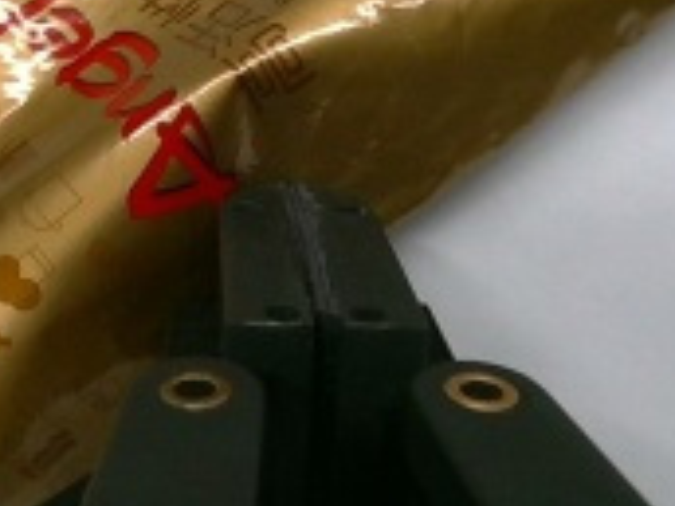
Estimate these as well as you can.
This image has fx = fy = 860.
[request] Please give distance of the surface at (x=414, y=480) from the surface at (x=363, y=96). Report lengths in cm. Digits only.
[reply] 4.0
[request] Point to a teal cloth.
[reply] Teal cloth not visible.
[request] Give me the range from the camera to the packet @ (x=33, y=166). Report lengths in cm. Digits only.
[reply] 8.3
